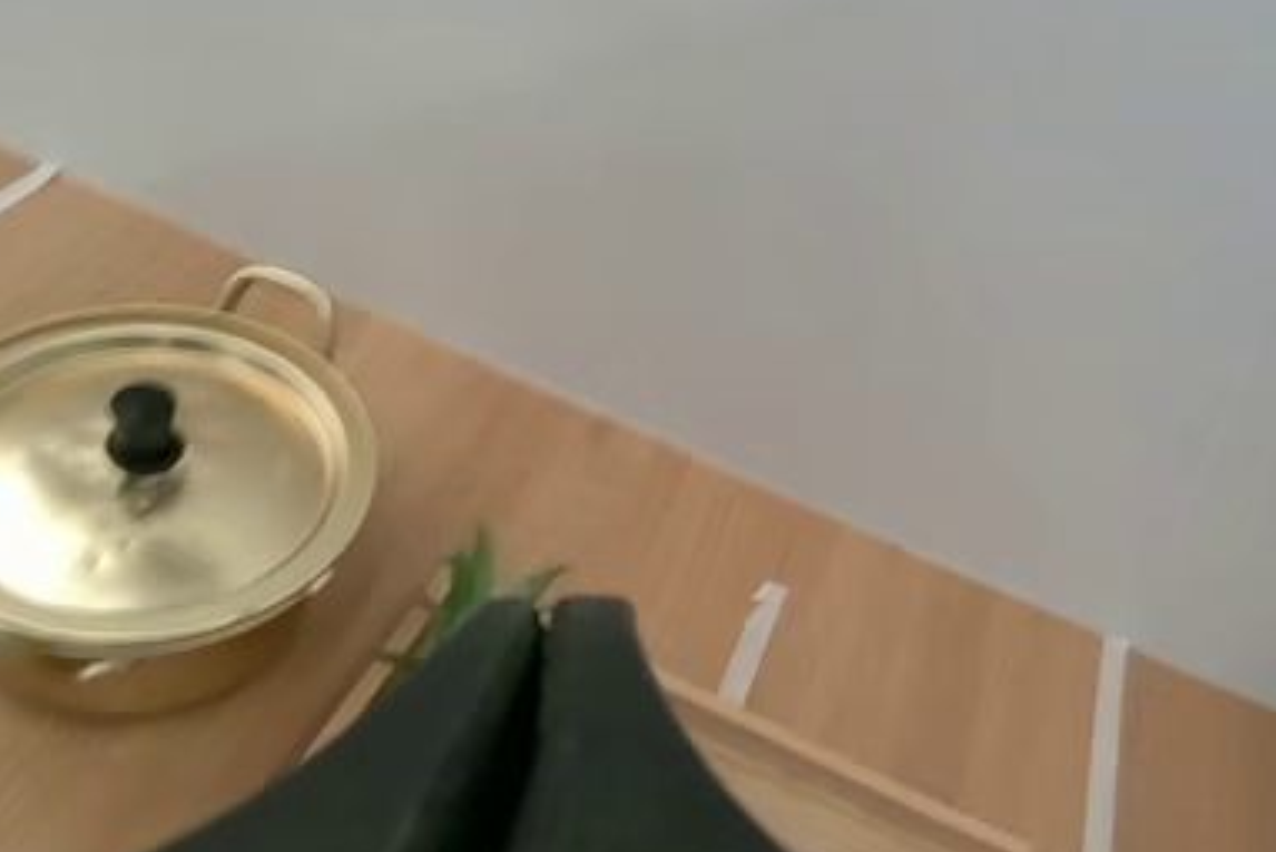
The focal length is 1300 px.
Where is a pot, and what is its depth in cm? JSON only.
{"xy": [125, 492], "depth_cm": 46.3}
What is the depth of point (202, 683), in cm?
47.8
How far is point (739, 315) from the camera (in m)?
0.605
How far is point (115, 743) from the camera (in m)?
0.466
